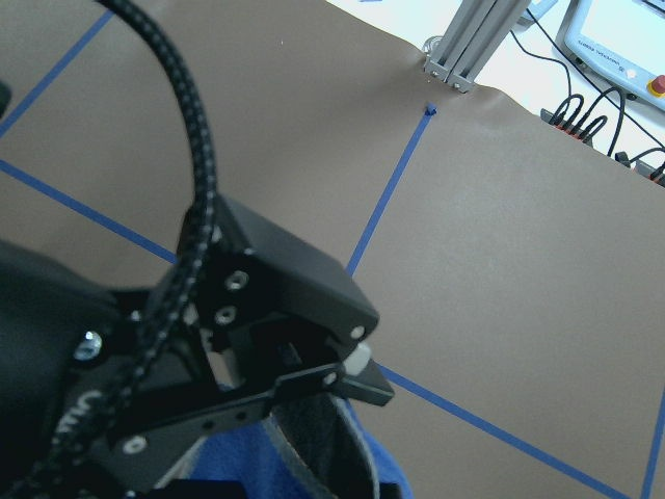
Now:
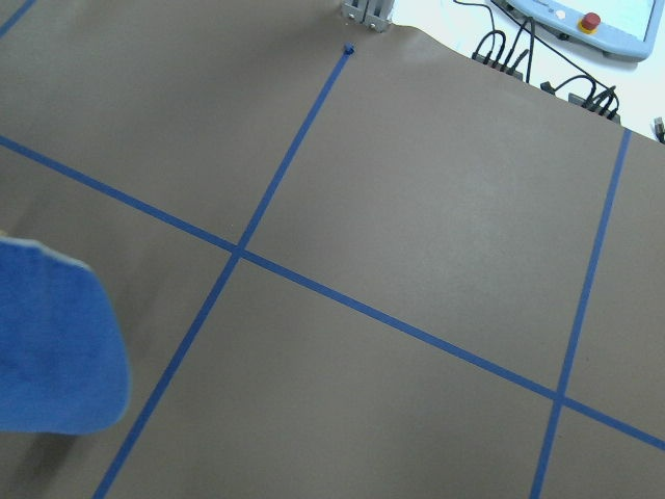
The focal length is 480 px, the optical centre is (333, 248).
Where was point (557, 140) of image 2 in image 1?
[638, 221]
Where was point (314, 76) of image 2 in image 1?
[395, 138]
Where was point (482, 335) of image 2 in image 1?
[566, 433]
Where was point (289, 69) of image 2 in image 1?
[370, 128]
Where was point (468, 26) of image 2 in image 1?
[536, 79]
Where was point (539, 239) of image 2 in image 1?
[621, 329]
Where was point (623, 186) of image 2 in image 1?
out of view
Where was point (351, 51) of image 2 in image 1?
[433, 112]
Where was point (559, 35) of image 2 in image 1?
[627, 95]
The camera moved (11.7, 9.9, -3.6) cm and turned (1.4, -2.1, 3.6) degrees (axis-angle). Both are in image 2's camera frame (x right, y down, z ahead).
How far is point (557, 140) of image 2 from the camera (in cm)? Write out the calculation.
In image 1: (638, 221)
Lens distortion: small
Corrected for the turn = (638, 221) rotated by (-1.4, 2.1, -3.6) degrees = (661, 212)
Parallax in x = 661 - 557 = 104 px
Pixels from centre = 661 - 333 = 328 px
Depth = (focal length * move right - pixels from centre * move ahead) / parallax = (480 * 11.7 - 328 * (-3.6)) / 104 = (5616 - (-1180.8)) / 104 = 6796.8 / 104 = 65.4 cm
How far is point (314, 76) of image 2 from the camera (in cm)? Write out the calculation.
In image 1: (395, 138)
Lens distortion: small
Corrected for the turn = (395, 138) rotated by (-1.4, 2.1, -3.6) degrees = (406, 146)
Parallax in x = 406 - 314 = 92 px
Pixels from centre = 406 - 333 = 73 px
Depth = (focal length * move right - pixels from centre * move ahead) / parallax = (480 * 11.7 - 73 * (-3.6)) / 92 = (5616 - (-262.8)) / 92 = 5878.8 / 92 = 63.9 cm
